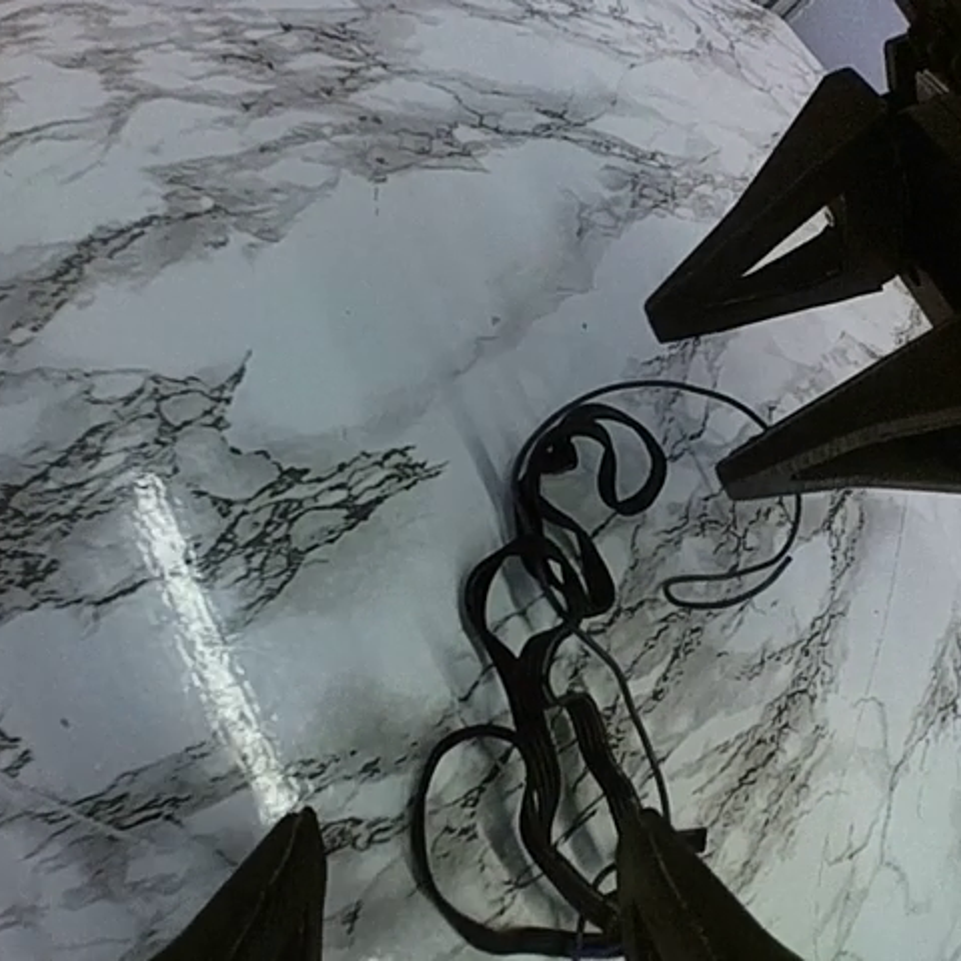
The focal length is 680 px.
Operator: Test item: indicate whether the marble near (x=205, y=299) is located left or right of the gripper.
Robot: Left
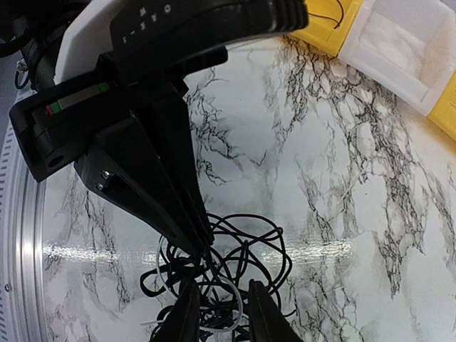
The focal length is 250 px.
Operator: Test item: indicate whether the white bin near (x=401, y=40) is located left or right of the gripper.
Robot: Right
